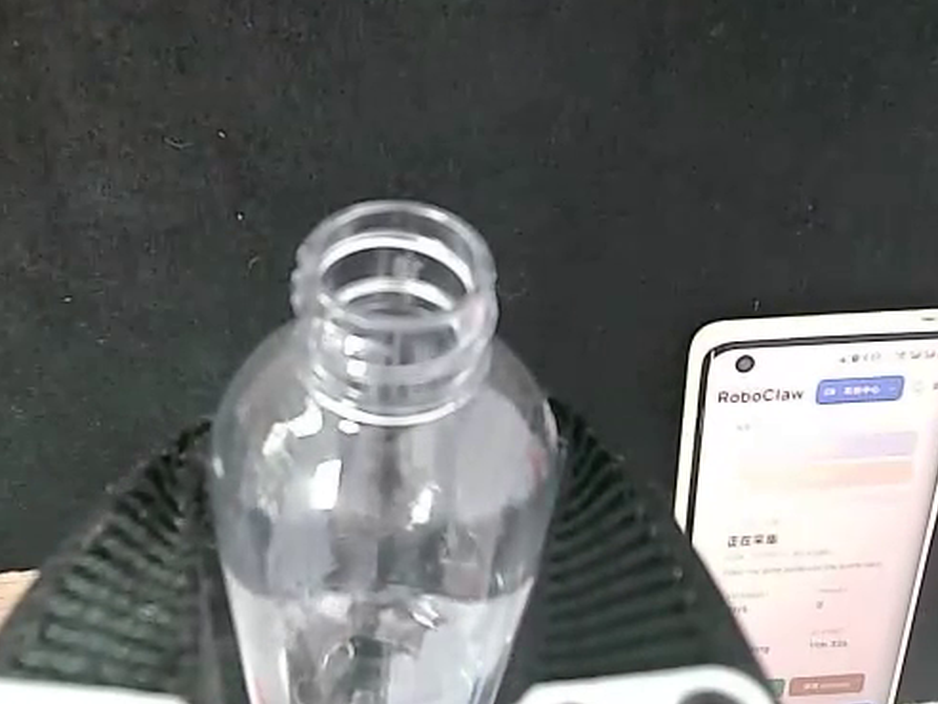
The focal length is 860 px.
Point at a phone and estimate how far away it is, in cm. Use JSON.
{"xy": [818, 420], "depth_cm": 24.6}
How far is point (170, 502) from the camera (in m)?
0.110
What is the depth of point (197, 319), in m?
0.229
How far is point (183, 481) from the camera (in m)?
0.114
